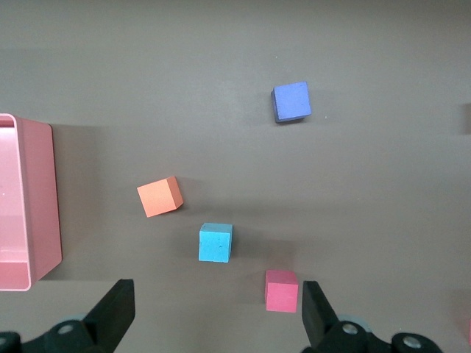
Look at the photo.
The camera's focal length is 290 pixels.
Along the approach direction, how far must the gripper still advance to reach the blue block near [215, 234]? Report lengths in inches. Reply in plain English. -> The axial distance from the jaws to the blue block near [215, 234] is 14.5 in.
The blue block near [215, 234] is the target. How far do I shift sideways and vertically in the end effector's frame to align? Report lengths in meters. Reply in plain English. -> To center the blue block near [215, 234] on the tool axis, the gripper moves 0.033 m to the left and 0.074 m down.
